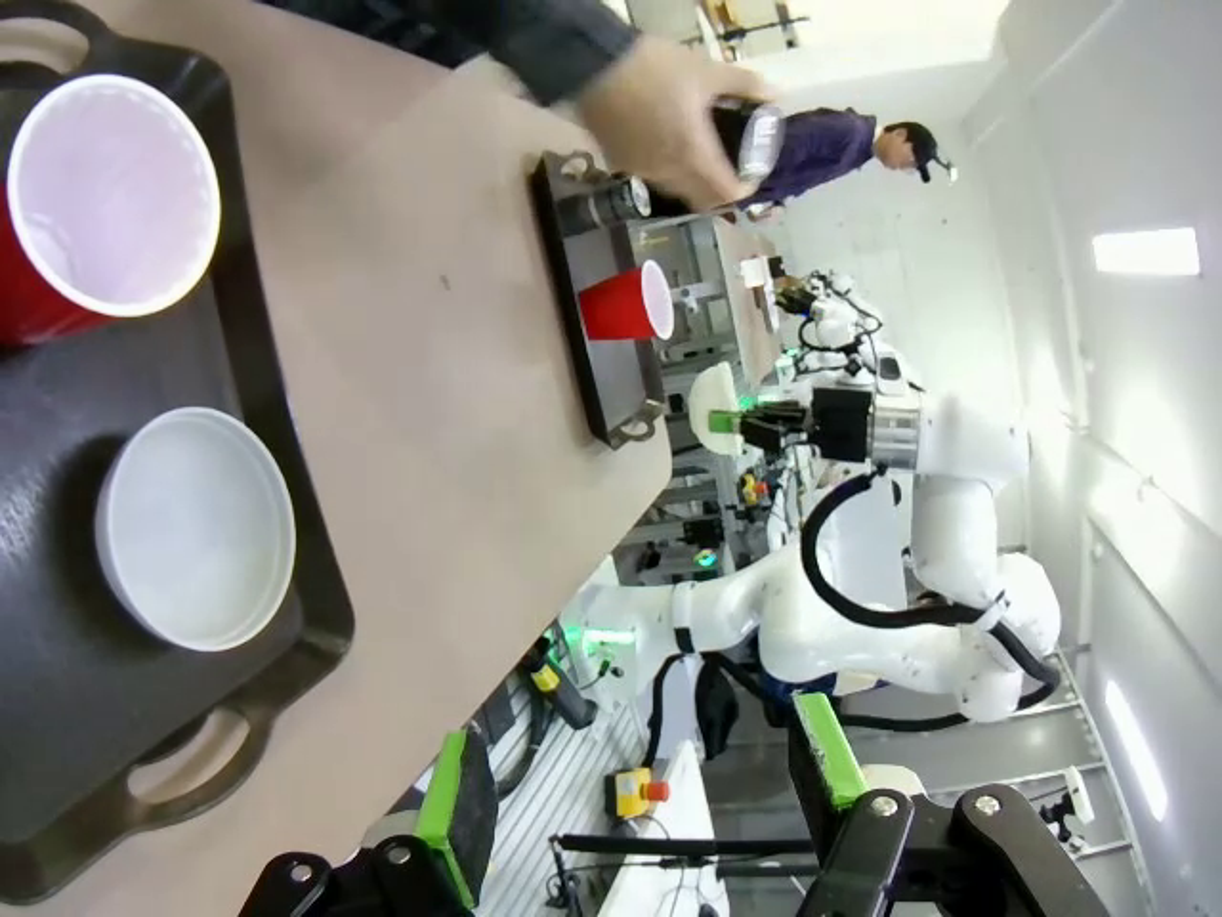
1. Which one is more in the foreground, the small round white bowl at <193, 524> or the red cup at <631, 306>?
Pretty sure it's the small round white bowl.
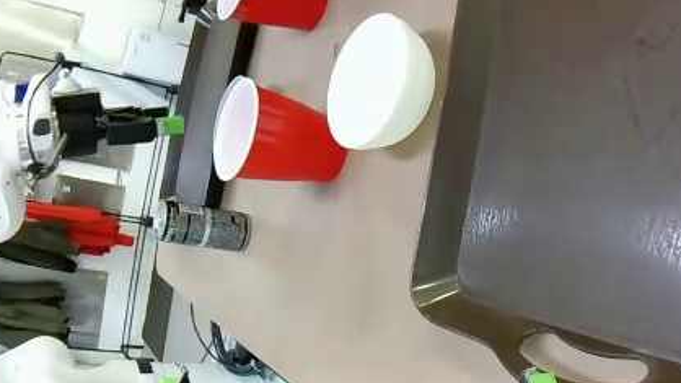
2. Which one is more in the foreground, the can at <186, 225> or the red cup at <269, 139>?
Pretty sure it's the red cup.
